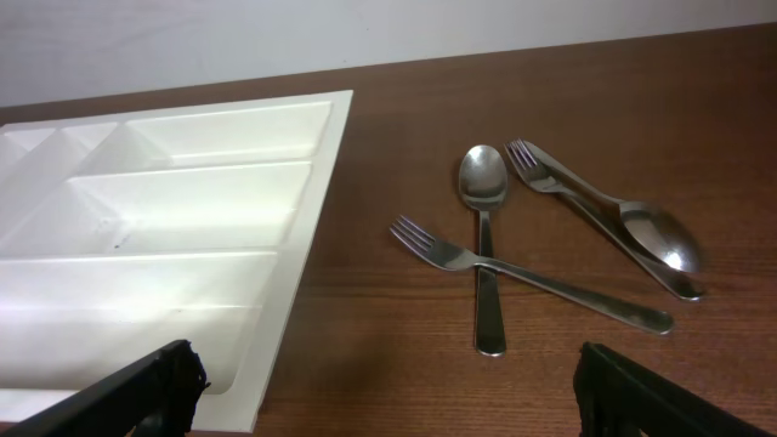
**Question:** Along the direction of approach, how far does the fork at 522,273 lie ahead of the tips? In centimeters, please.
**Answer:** Approx. 17.0 centimeters.

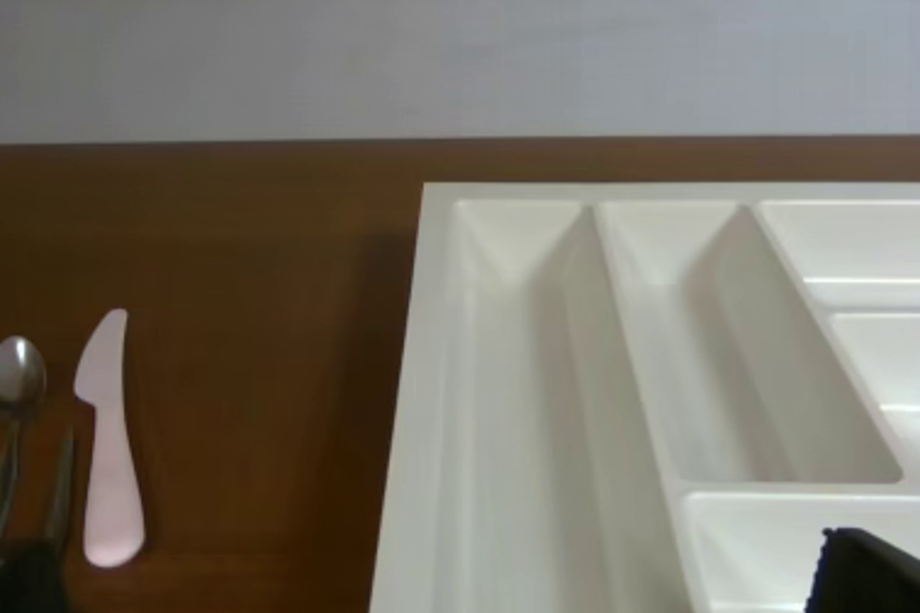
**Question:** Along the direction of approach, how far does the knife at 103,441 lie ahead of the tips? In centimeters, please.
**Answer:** Approx. 20.7 centimeters.

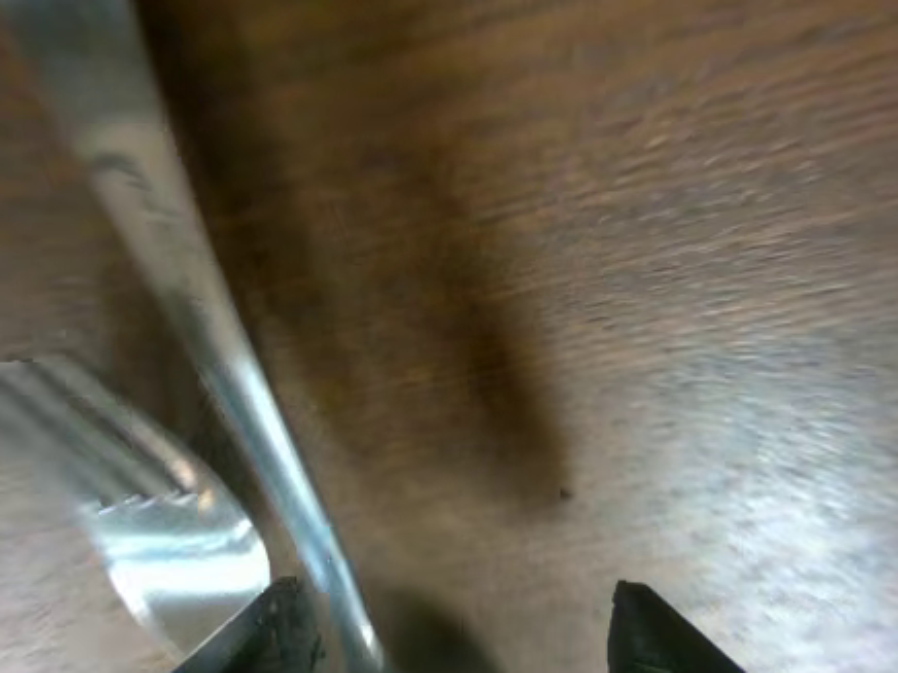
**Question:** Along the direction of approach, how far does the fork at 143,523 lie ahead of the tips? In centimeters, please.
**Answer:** Approx. 1.7 centimeters.

